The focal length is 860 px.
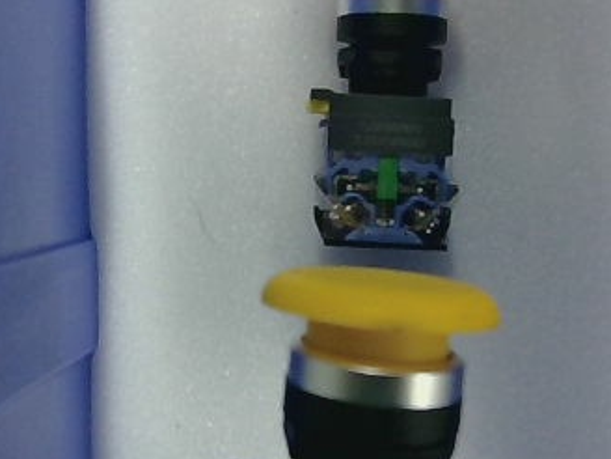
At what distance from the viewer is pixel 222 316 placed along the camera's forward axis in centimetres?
25.4

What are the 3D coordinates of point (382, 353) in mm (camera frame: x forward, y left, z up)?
(137, -12, -19)

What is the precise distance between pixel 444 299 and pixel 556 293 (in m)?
0.12

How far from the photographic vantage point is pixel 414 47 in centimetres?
22.1

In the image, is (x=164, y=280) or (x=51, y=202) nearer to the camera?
(x=51, y=202)

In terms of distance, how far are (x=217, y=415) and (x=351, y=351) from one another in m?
0.13

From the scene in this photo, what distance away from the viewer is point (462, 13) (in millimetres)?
248

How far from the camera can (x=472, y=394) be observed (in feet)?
0.84

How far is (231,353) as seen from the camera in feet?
0.83

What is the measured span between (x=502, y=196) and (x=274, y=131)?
0.225 ft

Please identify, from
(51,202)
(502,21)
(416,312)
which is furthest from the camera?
(502,21)

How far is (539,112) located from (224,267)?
102 millimetres

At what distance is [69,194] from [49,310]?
3.6 cm

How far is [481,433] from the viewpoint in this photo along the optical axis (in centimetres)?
25.5

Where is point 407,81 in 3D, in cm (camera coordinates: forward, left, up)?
(22.2, -2.6, 3.8)

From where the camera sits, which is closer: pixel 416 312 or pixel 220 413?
pixel 416 312

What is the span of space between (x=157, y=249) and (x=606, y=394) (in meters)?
0.14

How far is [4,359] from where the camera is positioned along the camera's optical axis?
0.18 meters

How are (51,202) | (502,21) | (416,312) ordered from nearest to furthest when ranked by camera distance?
(416,312) → (51,202) → (502,21)

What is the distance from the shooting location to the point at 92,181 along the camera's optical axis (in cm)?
25.1

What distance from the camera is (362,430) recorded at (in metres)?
0.13

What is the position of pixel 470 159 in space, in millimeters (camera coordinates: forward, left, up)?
(251, -48, 20)

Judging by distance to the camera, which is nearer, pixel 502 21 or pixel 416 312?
pixel 416 312
